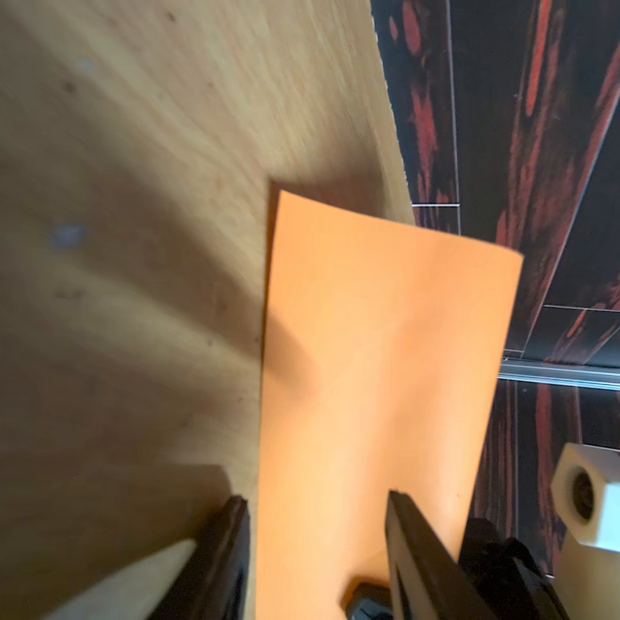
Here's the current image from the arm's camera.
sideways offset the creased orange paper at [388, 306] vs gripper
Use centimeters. right by 2.4
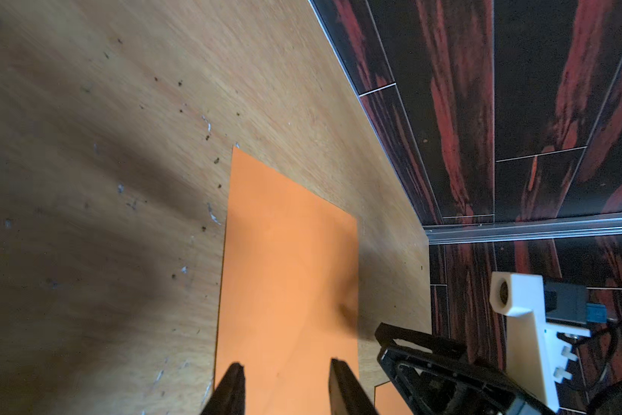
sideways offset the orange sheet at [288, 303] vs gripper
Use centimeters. right by 0.4
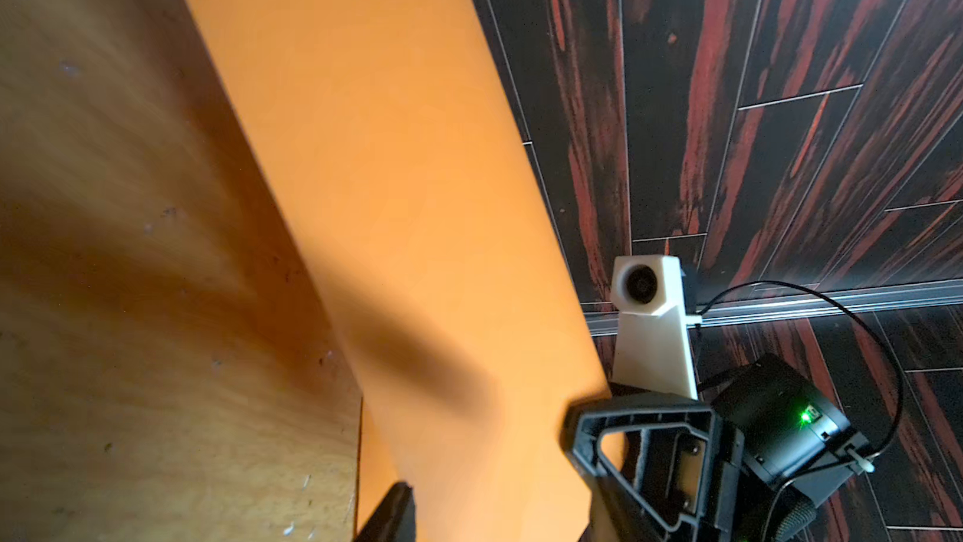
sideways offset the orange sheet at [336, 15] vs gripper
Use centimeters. left by 3.9
